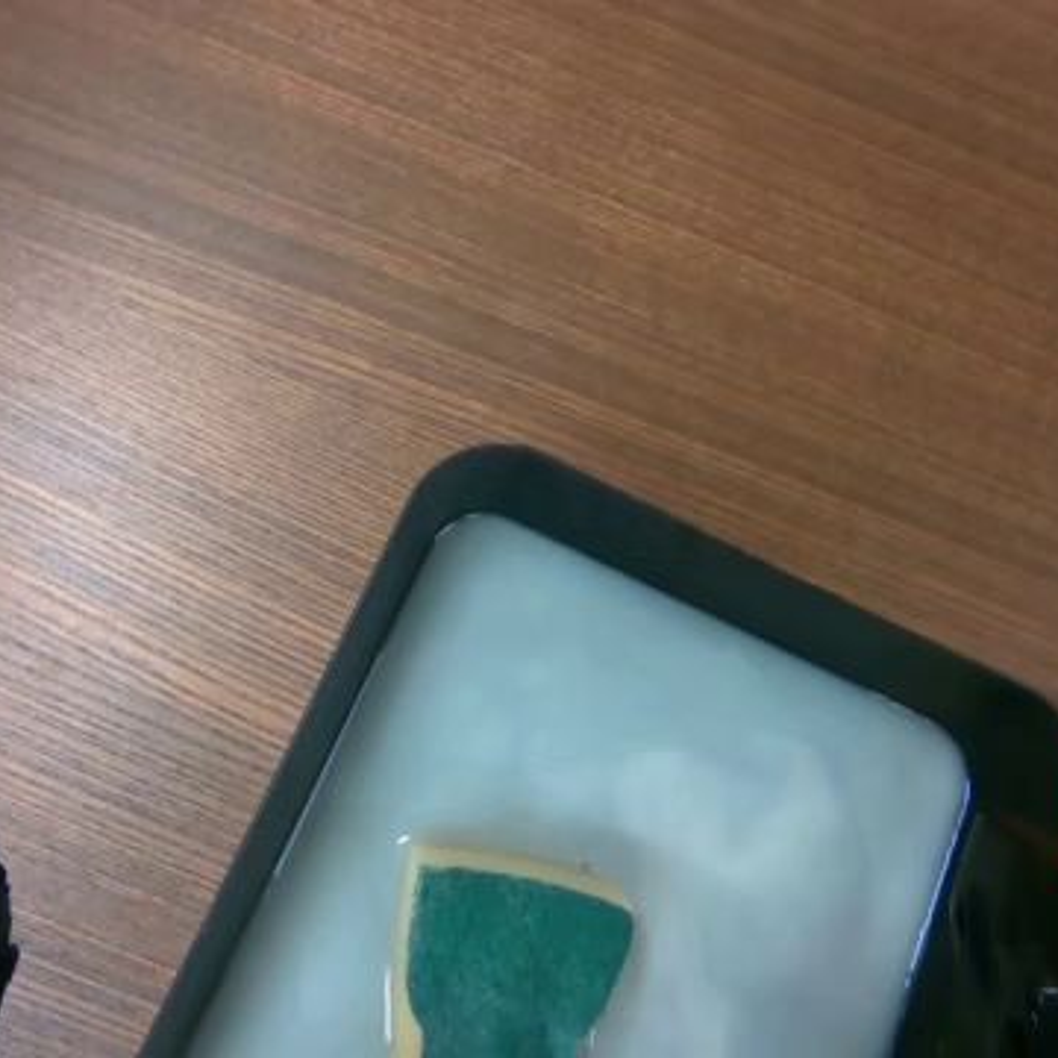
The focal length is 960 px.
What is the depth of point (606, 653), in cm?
27.1
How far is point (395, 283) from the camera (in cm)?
29.7
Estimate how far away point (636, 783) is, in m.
0.264
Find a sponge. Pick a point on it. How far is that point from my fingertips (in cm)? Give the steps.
Where the fingertips would meet: pixel (473, 869), depth ≈ 9.5 cm
Sponge: pixel (512, 924), depth ≈ 22.3 cm
Forward = object depth - fingertip depth = 22.3 - 9.5 = 12.8 cm
Right of the fingertips ≈ 0.8 cm
Down from the fingertips ≈ 5.8 cm
Straight-line distance = √(forward² + right² + down²) = √(12.8² + 0.8² + 5.8²) = 14.1 cm
